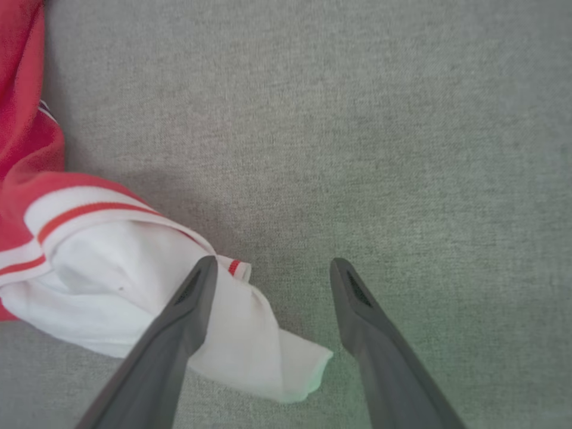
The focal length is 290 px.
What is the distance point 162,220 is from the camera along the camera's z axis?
9.9 cm

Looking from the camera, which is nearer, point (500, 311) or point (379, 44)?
point (500, 311)

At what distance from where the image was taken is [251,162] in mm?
137

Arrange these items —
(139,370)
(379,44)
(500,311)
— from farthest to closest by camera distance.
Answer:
(379,44), (500,311), (139,370)

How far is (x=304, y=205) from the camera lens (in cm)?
13.2

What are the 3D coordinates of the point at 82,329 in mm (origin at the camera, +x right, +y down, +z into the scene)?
(-81, 46, 110)

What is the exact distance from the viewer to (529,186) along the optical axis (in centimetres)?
12.0

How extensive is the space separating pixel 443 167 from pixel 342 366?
9.4cm

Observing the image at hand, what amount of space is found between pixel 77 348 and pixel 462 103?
0.711ft

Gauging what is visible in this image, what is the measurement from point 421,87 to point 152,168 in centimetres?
13.2

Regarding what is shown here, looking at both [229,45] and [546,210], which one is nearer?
[546,210]

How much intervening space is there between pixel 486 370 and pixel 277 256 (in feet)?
0.31

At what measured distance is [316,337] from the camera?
0.13 m

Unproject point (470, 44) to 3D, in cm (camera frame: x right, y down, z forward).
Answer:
(8.4, -7.7, 13.4)

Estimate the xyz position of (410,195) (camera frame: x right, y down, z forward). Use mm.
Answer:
(52, -8, 126)

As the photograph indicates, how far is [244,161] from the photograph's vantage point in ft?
0.45

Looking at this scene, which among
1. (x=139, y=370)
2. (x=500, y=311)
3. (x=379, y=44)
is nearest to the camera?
(x=139, y=370)

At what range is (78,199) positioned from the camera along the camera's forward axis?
8.9 centimetres

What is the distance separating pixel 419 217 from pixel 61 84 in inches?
8.17

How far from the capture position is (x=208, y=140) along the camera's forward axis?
14.2 cm

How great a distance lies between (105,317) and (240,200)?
7.2 cm

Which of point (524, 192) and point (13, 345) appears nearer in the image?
point (524, 192)

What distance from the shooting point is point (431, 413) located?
0.185 ft
